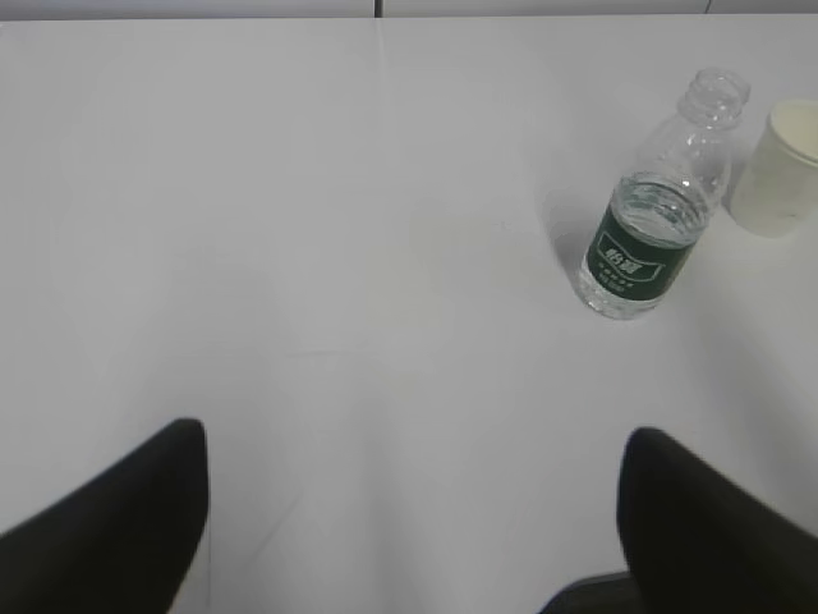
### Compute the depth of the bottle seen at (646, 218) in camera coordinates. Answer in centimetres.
about 37.3 cm

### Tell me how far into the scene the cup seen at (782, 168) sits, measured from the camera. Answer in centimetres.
about 45.5 cm

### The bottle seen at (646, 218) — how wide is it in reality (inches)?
about 2.2 in

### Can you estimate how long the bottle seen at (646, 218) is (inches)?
about 6.4 in

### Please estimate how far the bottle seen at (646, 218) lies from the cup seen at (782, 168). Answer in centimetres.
about 15.9 cm

